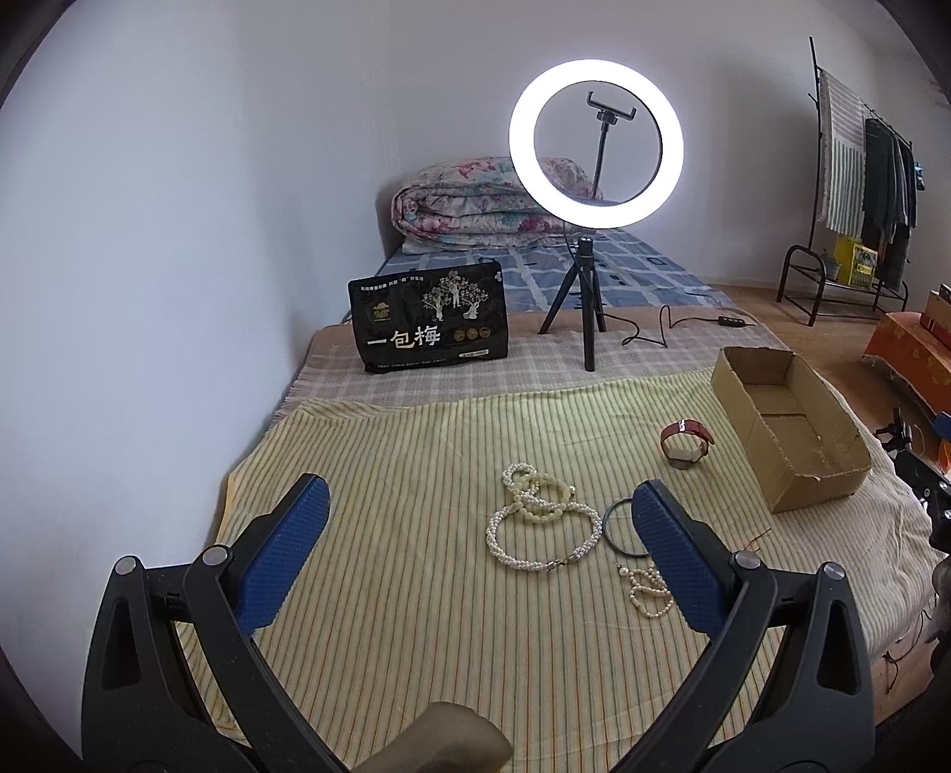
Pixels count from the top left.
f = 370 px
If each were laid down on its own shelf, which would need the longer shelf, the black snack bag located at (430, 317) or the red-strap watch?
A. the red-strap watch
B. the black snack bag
B.
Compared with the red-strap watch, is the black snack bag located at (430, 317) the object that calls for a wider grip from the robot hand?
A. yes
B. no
A.
